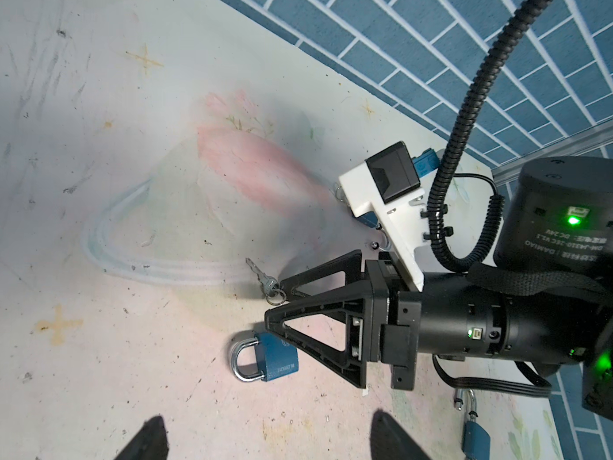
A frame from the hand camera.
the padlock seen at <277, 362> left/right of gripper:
Right.
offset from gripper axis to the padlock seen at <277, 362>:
Right by 1.1 centimetres, then down by 9.8 centimetres.
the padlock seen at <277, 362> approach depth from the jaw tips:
12.4 centimetres.
